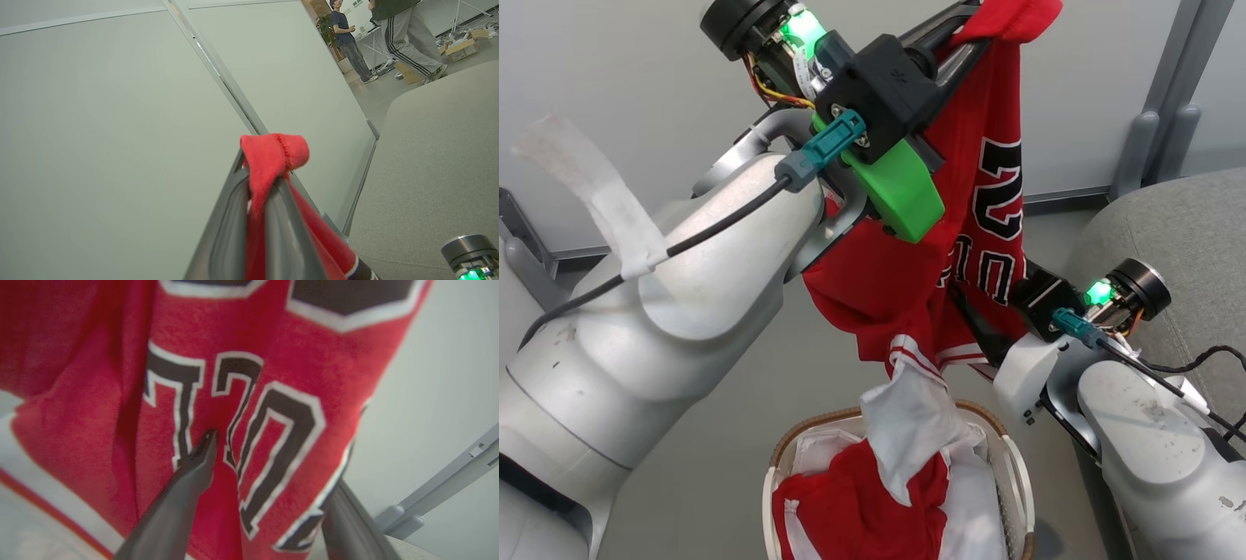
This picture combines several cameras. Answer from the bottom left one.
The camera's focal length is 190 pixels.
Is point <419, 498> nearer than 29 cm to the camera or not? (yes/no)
no
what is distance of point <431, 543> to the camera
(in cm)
54.6 cm
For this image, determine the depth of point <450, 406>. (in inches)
16.2 in
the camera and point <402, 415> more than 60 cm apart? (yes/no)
no
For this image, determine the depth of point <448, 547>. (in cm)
52.8 cm
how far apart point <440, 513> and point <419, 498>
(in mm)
70 mm
